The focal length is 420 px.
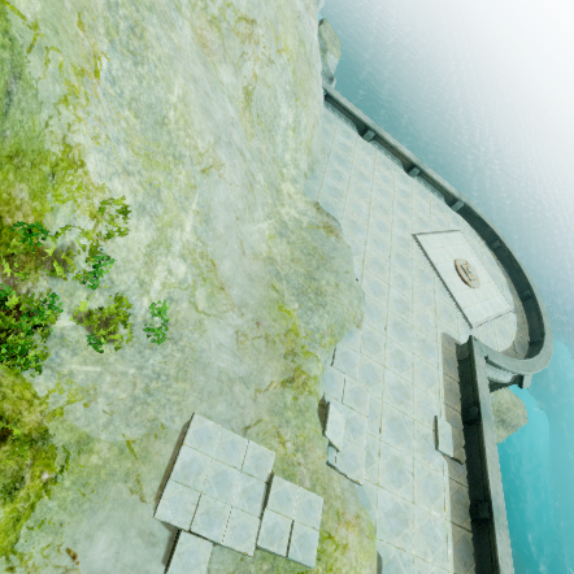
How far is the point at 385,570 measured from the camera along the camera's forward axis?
11.3 m

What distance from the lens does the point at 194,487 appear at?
28.9 ft

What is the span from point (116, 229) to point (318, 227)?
9.44m

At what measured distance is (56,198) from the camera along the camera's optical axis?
8.53 meters

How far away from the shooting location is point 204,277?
38.7 ft

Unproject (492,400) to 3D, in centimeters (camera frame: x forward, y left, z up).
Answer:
(3189, -1556, -870)

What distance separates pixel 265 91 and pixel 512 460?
39.6 m

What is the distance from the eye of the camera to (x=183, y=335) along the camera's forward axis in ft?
35.3

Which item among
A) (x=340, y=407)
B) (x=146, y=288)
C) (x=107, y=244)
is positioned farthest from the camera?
(x=340, y=407)

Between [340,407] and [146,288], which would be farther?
[340,407]

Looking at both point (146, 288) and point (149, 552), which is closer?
point (149, 552)

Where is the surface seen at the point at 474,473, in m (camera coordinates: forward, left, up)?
(15.17, -6.82, -6.83)

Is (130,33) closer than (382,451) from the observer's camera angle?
Yes

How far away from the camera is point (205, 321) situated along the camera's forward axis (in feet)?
37.5

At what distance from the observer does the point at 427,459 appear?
571 inches

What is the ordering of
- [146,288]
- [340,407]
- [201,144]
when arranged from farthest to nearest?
[340,407], [201,144], [146,288]

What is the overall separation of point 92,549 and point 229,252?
8351mm

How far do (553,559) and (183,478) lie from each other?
42.9 meters

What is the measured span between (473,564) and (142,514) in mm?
11114

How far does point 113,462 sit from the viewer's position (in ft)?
27.1

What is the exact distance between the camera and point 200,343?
11.0 m

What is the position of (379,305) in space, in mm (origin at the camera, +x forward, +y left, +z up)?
(17625, -3867, -837)

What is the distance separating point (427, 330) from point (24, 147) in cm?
1633
